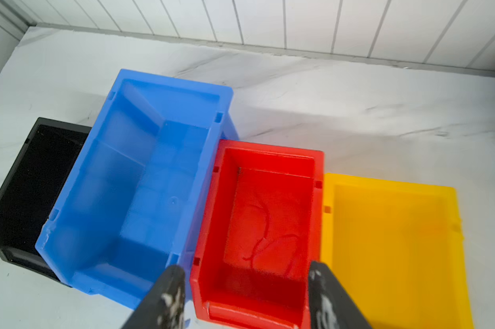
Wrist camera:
closer to the fingers: the blue bin located at [120, 229] or the matching red plastic bin located at [258, 247]
Answer:
Should be the matching red plastic bin.
How far away from the viewer does the yellow bin located at [392, 235] sit?
Answer:
I'd estimate 12.2 in.
Does the yellow bin located at [392, 235] lie on the left-hand or right-hand side of the gripper?
Answer:
Right, no doubt.
